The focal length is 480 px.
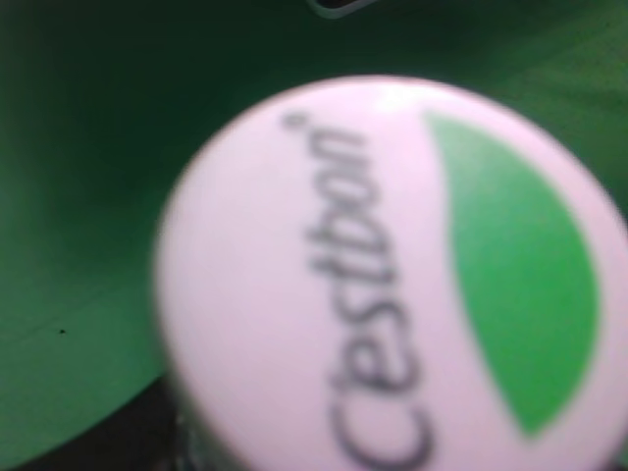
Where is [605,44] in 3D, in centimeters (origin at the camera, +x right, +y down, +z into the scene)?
(25.9, -15.6, 43.3)

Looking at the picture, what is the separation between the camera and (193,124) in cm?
42.5

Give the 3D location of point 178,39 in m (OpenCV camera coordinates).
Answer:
(-0.129, -0.171, 0.463)

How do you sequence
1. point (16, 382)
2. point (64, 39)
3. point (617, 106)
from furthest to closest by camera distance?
point (64, 39) → point (617, 106) → point (16, 382)

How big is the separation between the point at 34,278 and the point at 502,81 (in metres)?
0.42

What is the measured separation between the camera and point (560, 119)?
40.7 centimetres

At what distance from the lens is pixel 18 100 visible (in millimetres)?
442

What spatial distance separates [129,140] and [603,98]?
1.335ft

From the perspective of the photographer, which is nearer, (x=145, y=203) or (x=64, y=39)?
(x=145, y=203)

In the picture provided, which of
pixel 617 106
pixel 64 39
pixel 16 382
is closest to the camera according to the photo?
pixel 16 382

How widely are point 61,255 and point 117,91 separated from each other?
15.7 centimetres

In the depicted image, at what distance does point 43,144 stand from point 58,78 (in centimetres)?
7.1

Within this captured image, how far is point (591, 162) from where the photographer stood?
0.39 m

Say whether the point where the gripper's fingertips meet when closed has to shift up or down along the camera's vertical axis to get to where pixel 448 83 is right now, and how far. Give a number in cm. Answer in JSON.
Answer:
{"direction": "up", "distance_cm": 15.1}

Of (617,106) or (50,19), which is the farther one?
(50,19)

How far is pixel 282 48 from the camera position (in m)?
0.45

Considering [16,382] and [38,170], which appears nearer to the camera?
[16,382]

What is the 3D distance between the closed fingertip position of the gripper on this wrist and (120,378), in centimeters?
27.7

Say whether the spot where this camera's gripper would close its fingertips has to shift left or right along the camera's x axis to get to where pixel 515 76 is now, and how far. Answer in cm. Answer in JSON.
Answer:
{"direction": "right", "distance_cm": 17.4}

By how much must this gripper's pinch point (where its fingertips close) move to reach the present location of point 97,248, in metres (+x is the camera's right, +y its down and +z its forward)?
(-0.173, -0.009, 0.263)

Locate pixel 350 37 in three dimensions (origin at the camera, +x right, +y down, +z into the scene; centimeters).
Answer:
(3.4, -17.1, 45.5)

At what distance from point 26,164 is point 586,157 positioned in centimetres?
46.5

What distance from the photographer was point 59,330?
0.36 metres

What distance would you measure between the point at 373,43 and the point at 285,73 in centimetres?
8.7

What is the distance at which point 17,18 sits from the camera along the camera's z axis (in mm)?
480

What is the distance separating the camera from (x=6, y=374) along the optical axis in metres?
0.35

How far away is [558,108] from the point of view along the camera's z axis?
41.1 cm
